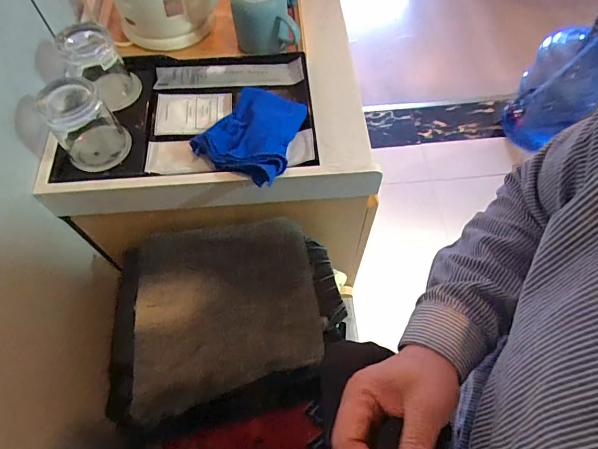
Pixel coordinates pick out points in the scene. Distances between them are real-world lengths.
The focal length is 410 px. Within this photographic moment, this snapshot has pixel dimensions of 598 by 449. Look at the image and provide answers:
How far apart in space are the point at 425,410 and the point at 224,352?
0.285 m

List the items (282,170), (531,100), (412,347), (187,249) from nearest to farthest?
(412,347), (282,170), (187,249), (531,100)

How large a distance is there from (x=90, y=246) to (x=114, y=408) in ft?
0.773

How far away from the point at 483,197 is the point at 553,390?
1129mm

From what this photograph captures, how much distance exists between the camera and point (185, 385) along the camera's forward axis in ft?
1.521

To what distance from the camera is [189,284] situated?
52.1cm

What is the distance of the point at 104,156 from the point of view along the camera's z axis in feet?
1.664

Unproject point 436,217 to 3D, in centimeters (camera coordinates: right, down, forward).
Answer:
(46.2, -2.4, 137.7)

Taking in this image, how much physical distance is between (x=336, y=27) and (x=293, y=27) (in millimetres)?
77

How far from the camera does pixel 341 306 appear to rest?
0.519m

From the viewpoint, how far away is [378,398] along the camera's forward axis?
10.36 inches

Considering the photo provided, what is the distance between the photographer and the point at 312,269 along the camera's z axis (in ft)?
1.751

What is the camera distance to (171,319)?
50.4cm

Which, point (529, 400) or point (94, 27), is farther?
point (94, 27)

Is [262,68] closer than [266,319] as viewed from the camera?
No

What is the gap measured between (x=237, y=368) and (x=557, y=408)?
0.314 meters

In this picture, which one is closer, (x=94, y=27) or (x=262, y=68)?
(x=94, y=27)

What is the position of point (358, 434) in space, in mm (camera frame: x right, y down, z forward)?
(36, 129, 252)

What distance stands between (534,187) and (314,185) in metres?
0.236

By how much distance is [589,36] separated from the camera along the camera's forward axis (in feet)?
3.541

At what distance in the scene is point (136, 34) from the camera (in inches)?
24.09

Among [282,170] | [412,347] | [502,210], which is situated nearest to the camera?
[412,347]

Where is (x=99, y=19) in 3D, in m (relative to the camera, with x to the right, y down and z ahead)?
(-0.313, -0.322, 0.643)
